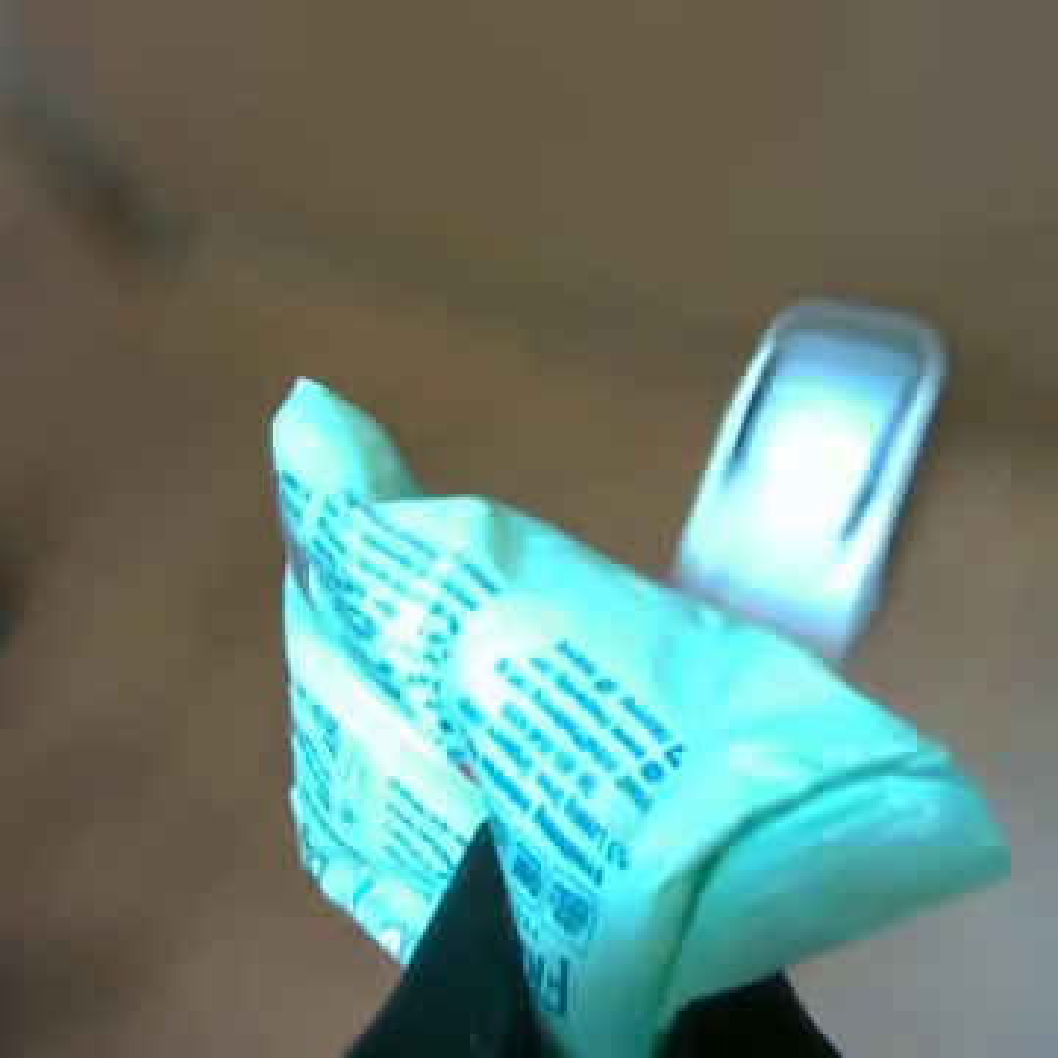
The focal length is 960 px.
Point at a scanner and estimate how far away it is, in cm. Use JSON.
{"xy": [812, 480], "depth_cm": 45.0}
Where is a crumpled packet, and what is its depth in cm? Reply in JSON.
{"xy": [548, 747], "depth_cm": 7.8}
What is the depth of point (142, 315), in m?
0.763
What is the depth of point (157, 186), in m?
0.699
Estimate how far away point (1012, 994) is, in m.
0.386
